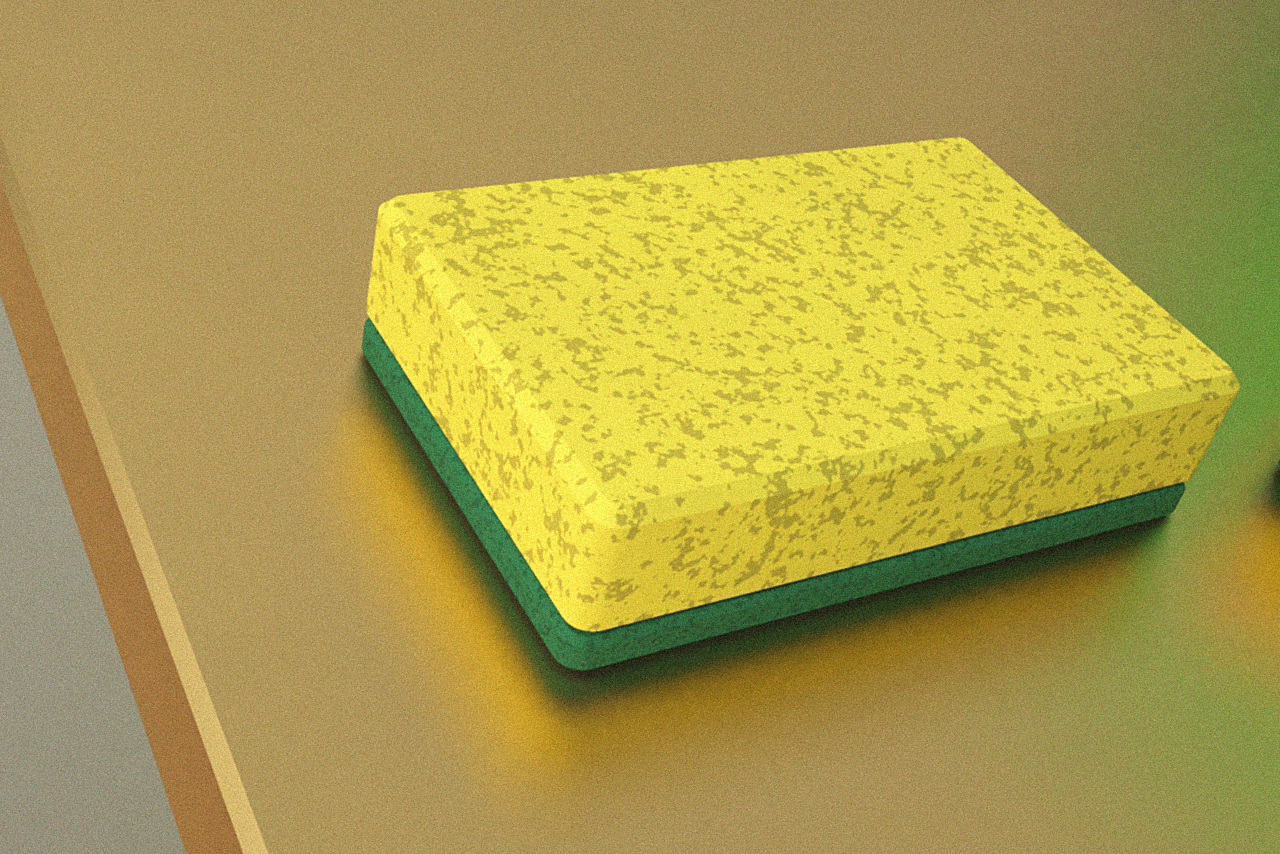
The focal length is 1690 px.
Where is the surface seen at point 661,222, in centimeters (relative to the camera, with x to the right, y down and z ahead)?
(0.3, -3.0, 24.7)

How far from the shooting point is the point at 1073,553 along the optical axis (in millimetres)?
251

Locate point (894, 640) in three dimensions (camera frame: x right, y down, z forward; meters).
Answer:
(0.034, 0.029, 0.228)

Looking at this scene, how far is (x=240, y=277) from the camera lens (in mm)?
262

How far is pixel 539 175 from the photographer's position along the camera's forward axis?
304 millimetres

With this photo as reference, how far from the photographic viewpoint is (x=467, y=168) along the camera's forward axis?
0.301 metres

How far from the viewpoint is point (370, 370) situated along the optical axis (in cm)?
25.1

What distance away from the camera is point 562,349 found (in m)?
0.218

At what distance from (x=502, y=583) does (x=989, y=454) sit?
0.067 metres

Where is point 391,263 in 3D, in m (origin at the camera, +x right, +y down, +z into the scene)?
(-0.035, -0.023, 0.237)

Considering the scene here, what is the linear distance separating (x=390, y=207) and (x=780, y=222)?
2.32 inches

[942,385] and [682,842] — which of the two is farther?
[942,385]

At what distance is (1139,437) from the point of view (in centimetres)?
24.2

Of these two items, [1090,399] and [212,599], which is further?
[1090,399]

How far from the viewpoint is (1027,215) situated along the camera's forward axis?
272 millimetres

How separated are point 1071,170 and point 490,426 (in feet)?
0.589

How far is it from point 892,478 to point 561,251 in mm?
57

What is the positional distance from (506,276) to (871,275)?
0.182 feet

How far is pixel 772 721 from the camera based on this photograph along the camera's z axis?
212mm

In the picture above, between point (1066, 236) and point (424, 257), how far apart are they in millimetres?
105
